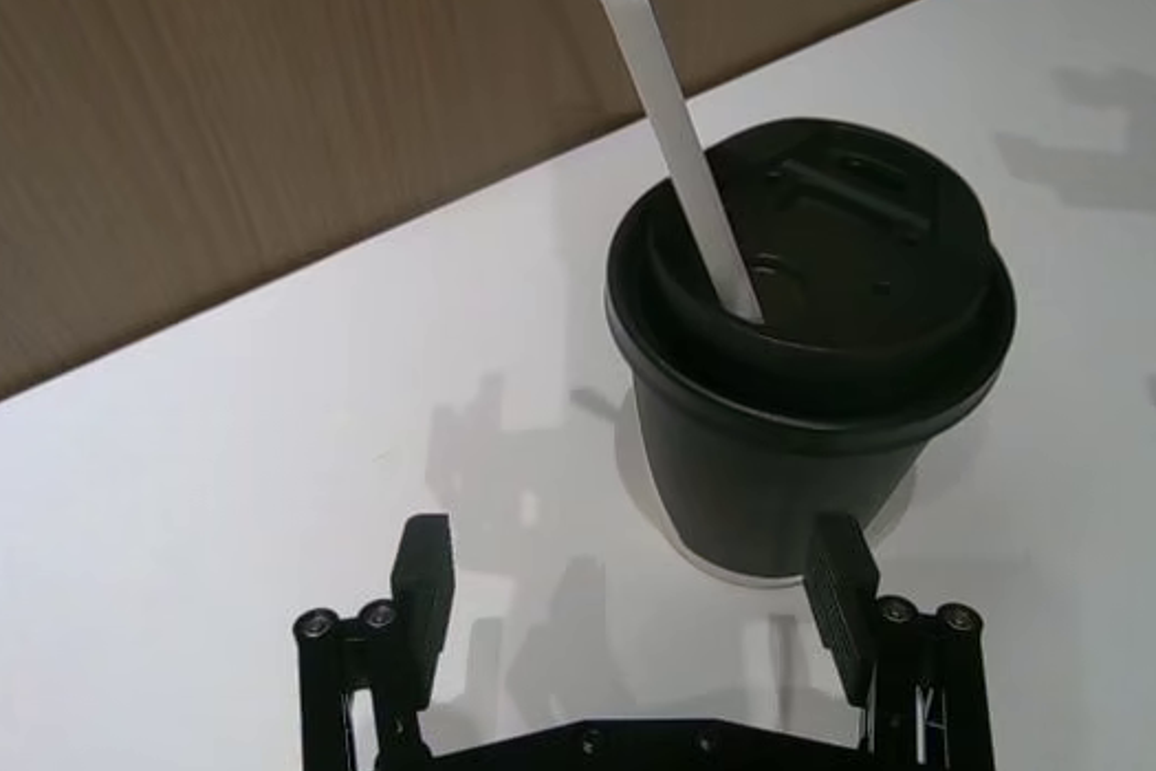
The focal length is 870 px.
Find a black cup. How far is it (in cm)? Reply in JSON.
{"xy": [789, 419], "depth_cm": 16.8}
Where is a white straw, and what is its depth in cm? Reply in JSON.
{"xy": [672, 122], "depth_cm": 15.8}
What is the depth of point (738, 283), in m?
0.174
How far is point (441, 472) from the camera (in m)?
0.276
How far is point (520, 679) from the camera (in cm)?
23.0
